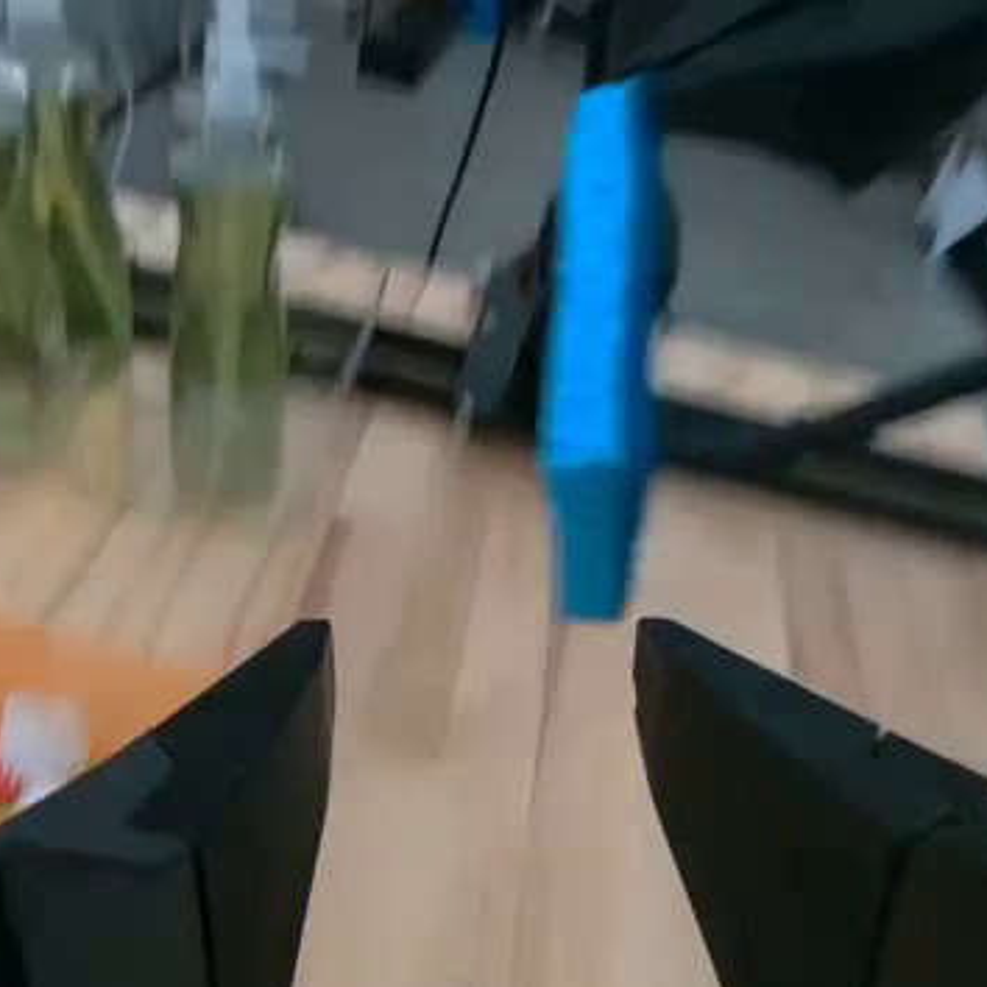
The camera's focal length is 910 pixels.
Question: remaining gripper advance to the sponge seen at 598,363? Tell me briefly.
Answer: Approximately 5.0 centimetres.

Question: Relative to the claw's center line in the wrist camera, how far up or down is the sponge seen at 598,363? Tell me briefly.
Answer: Looks like 2.8 centimetres up.

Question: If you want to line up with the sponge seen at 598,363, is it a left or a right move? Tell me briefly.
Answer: Confirmed: right.

